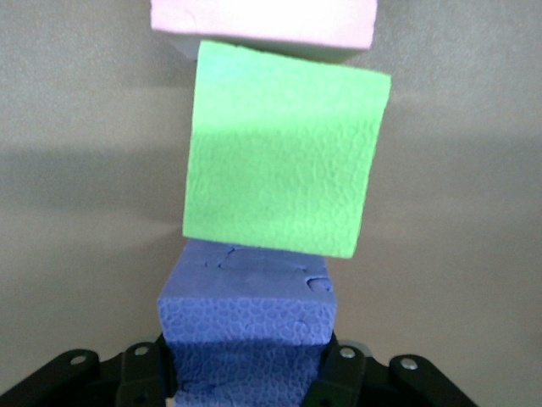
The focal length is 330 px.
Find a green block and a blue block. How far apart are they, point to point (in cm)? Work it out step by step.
Green block: pixel (284, 127), depth: about 10.0 cm
Blue block: pixel (247, 313), depth: about 11.2 cm
Gap across the image: about 6.2 cm
Depth gap = 11.2 - 10.0 = 1.2 cm
Distance = sqrt(gap across the image^2 + depth gap^2) = sqrt(6.2^2 + 1.2^2) = 6.3 cm
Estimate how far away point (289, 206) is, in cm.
10.7
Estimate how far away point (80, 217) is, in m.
0.164
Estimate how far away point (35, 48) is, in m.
0.141
